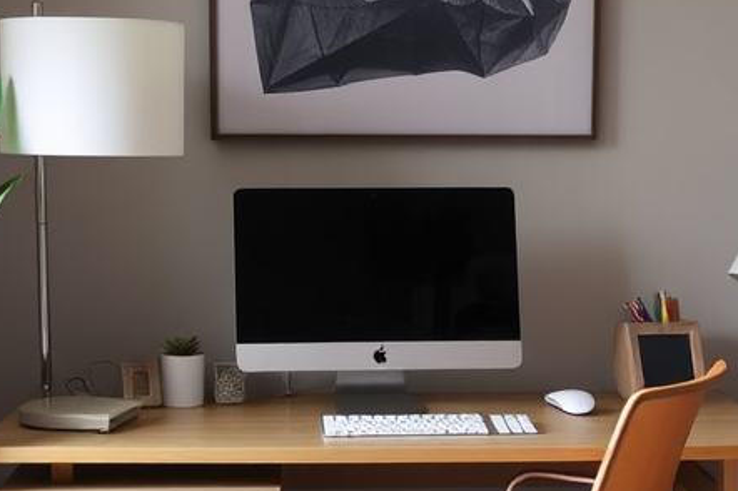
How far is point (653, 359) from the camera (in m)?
3.75
